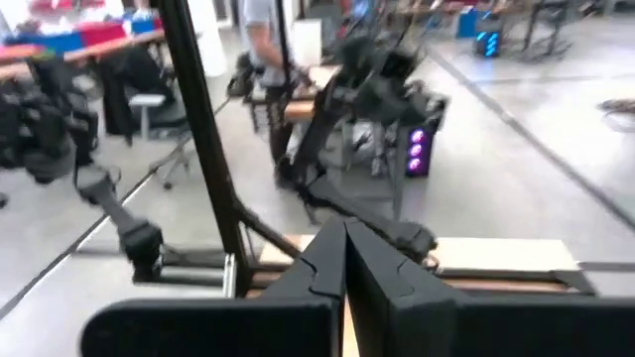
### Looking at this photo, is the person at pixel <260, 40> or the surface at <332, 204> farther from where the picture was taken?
The person at pixel <260, 40>.

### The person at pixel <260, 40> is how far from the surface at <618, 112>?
13.4 feet.

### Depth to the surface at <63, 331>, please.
5.4 feet.

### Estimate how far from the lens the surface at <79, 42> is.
10.6 feet.

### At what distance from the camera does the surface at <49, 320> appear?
5.6 feet.

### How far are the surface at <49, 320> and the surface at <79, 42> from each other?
9.2 feet.

